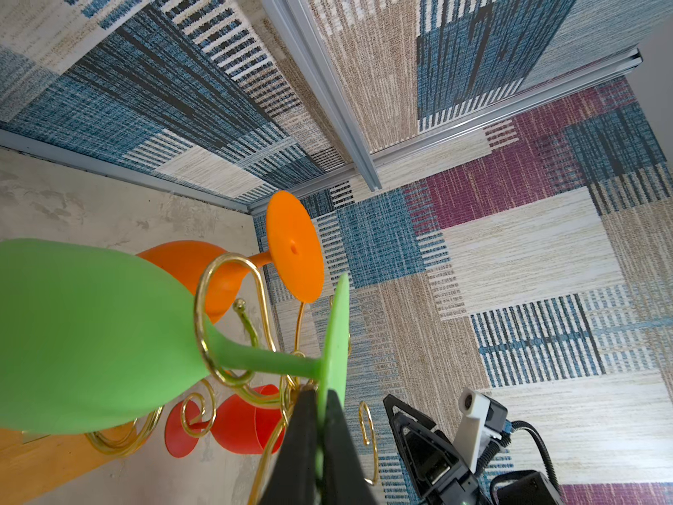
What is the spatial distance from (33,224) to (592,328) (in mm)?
979

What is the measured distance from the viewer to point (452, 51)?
44.8 centimetres

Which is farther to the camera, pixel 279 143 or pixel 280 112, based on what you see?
pixel 279 143

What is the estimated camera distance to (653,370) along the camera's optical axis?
61.3cm

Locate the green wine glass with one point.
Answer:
[59,337]

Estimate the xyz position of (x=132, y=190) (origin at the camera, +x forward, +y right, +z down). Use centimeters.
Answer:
(46.3, -35.5, -10.0)

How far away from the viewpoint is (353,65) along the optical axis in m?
0.420

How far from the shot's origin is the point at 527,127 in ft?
2.255

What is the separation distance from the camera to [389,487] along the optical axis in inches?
29.54

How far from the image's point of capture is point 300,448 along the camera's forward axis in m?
0.068

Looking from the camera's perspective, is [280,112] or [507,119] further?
[507,119]

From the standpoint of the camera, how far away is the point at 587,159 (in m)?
0.651

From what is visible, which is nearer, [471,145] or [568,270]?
[568,270]

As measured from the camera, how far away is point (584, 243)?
646mm

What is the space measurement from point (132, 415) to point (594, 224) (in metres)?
0.832

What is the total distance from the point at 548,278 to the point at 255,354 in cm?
74.9

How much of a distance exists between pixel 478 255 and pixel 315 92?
0.551 metres

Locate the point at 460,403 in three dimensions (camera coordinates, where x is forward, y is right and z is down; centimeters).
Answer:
(41.8, 17.2, 19.8)
